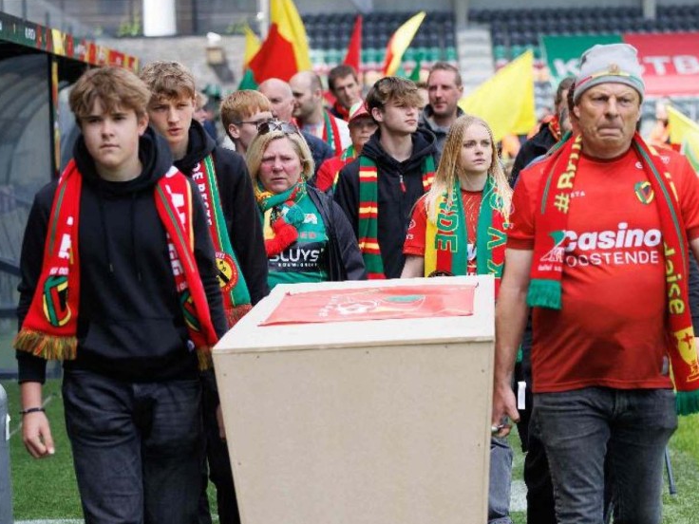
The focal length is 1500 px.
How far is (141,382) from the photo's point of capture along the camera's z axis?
4205 millimetres

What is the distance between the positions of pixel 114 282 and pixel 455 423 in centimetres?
106

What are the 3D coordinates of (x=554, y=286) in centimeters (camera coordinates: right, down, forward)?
(56, 7, 413)

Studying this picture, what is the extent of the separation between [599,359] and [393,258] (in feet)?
7.15

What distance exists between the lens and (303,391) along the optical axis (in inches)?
145

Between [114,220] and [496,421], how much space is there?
4.01 feet

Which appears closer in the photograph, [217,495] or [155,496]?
[155,496]

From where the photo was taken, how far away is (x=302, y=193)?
5618 millimetres

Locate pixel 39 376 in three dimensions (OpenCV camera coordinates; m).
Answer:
(-0.87, 0.32, 4.25)

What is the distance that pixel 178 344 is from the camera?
4189 mm

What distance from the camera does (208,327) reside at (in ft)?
13.7

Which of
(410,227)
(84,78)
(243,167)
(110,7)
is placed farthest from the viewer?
(110,7)

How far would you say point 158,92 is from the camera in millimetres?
4708

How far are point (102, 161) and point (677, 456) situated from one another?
4808mm

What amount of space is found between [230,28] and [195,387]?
29767 mm

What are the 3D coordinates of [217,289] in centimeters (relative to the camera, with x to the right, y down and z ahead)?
(-37, 8, 425)

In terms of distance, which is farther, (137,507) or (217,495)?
(217,495)

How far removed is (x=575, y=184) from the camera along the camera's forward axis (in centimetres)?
416

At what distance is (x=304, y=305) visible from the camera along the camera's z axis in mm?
4284

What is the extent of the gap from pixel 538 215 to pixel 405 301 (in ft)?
1.46

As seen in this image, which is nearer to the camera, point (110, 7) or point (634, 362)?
point (634, 362)

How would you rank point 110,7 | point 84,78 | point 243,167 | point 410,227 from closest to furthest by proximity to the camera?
point 84,78 → point 243,167 → point 410,227 → point 110,7

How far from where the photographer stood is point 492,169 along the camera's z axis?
580 centimetres
